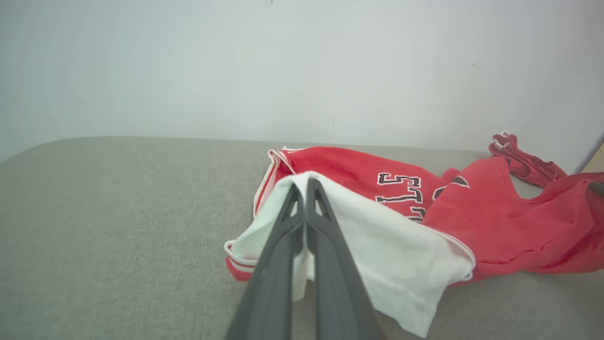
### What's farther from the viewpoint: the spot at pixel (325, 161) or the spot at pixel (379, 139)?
spot at pixel (379, 139)

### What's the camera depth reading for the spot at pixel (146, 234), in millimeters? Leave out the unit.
212

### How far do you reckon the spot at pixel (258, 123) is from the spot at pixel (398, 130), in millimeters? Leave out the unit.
409

